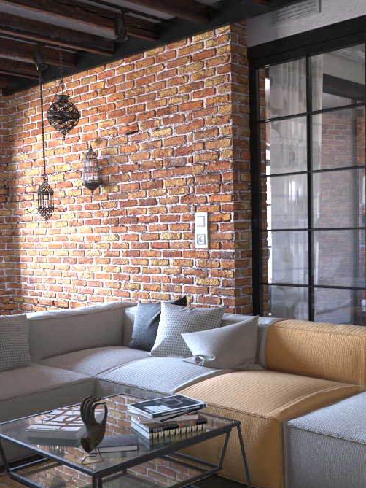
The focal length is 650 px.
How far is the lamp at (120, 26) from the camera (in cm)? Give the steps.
Opposite edges: (117, 15), (121, 41)
True size ~ 18.3 cm
Size in the image = sqrt((121 - 117)**2 + (41 - 15)**2) = 26 px
Distance from the camera = focal length * true size / size in the image = 650 * 18.3 / 26 = 457.5 cm
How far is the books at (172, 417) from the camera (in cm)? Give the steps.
Opposite edges: (127, 413), (202, 414)
True size ~ 30.3 cm
Size in the image = sqrt((202 - 127)**2 + (414 - 413)**2) = 75 px
Distance from the camera = focal length * true size / size in the image = 650 * 30.3 / 75 = 262.6 cm
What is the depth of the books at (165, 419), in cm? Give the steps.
Opposite edges: (139, 420), (200, 416)
True size ~ 25.1 cm
Size in the image = sqrt((200 - 139)**2 + (420 - 416)**2) = 61 px
Distance from the camera = focal length * true size / size in the image = 650 * 25.1 / 61 = 267.5 cm
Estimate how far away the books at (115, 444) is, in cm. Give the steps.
Opposite edges: (97, 445), (138, 442)
True size ~ 15.2 cm
Size in the image = sqrt((138 - 97)**2 + (445 - 442)**2) = 41 px
Distance from the camera = focal length * true size / size in the image = 650 * 15.2 / 41 = 241.0 cm
